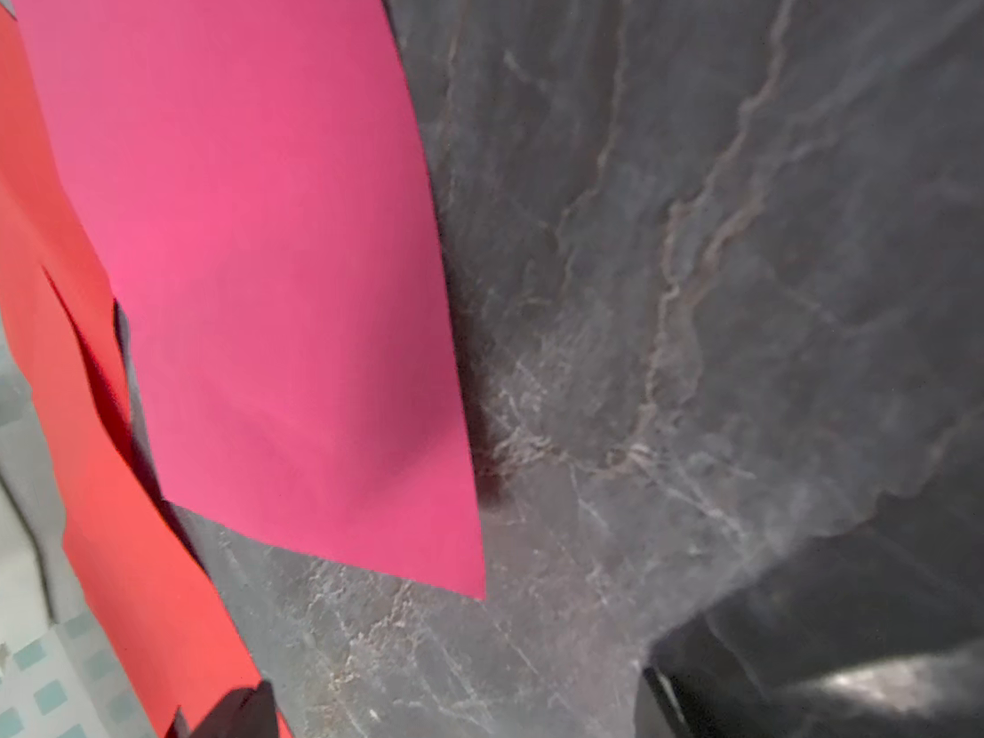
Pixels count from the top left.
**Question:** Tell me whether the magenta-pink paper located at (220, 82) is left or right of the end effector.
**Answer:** Left

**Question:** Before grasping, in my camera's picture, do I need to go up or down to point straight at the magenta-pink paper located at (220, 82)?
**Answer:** Up

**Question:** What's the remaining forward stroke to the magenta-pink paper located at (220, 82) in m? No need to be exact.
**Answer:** Approximately 0.07 metres

